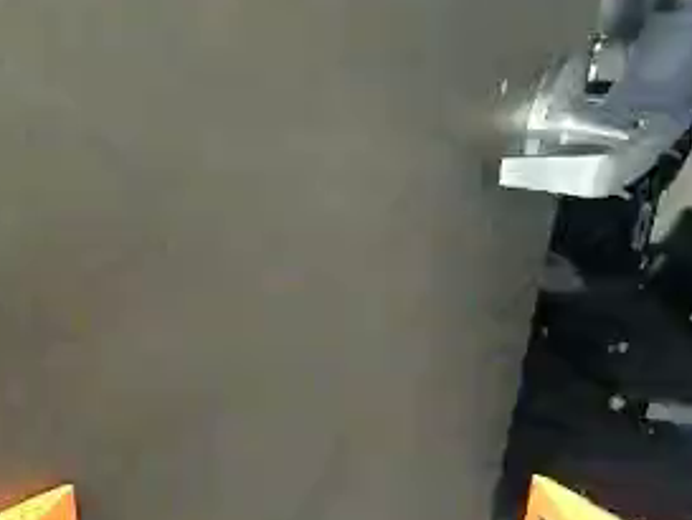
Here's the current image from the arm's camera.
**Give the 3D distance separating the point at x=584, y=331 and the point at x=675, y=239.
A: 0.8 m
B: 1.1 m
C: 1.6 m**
A: 0.8 m

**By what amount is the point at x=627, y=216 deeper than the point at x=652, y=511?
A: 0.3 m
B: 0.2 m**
A: 0.3 m

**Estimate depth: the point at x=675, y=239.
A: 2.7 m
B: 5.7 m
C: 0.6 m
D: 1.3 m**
A: 2.7 m

